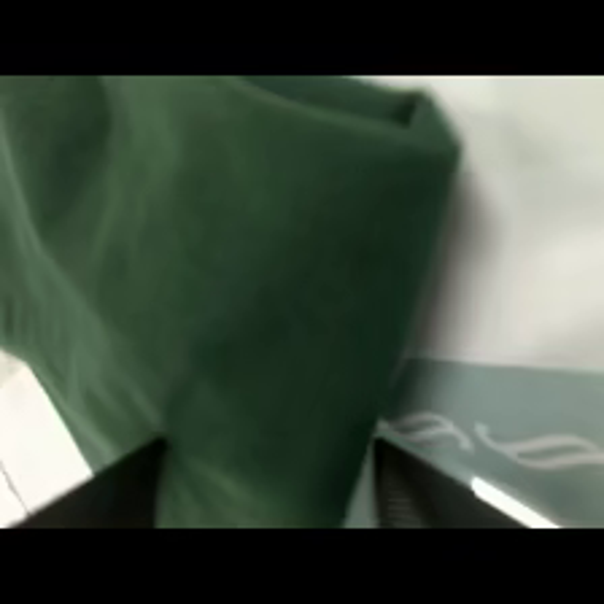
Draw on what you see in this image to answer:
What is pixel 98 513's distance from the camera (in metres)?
0.138

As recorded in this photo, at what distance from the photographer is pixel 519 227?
0.122 metres

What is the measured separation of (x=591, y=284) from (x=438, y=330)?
4.1cm

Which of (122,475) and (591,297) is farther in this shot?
(122,475)

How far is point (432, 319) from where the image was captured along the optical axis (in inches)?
5.96

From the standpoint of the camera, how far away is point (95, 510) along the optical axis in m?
0.139

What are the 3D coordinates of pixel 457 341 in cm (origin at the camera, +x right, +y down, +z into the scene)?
(4.6, 0.1, 14.7)

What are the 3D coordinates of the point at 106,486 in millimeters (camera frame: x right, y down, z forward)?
(-38, 37, 152)

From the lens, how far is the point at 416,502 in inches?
6.05

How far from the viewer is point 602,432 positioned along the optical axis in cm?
12.4

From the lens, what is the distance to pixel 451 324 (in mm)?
146

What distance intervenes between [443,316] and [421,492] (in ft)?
0.143

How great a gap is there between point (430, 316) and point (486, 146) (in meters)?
0.044

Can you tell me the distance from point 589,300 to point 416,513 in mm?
67

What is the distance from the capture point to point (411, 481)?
0.160 metres

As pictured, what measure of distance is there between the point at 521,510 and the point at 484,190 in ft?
0.253

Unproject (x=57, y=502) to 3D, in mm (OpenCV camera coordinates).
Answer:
(-47, 39, 144)

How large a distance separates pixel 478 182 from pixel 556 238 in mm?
20

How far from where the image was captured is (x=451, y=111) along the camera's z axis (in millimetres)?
126
